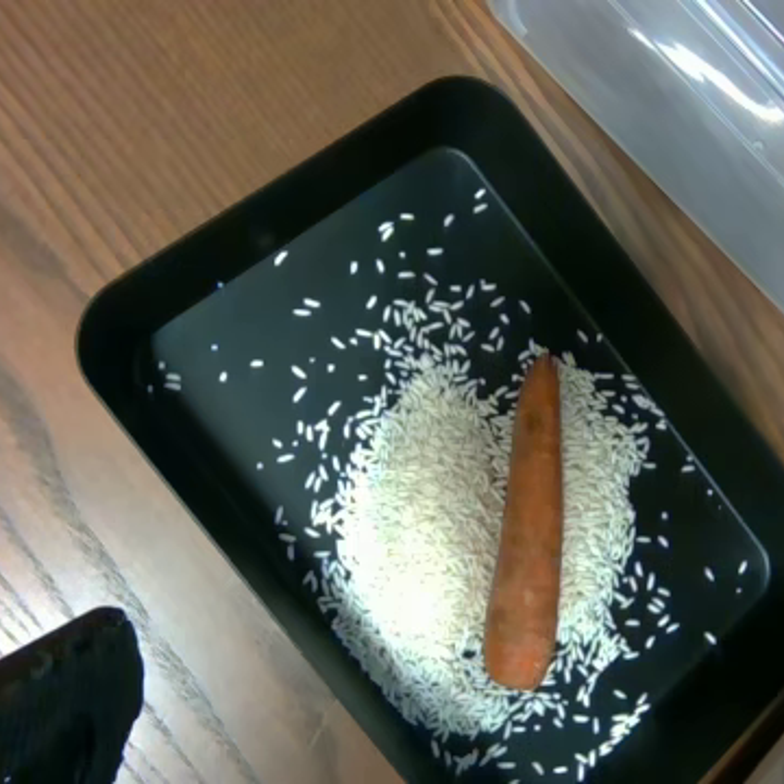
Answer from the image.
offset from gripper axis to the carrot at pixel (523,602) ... right: 2 cm, then down: 11 cm
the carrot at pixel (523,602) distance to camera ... 26 cm
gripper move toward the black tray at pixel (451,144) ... left: 1 cm, then up: 3 cm, then forward: 25 cm
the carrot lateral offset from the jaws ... right: 2 cm
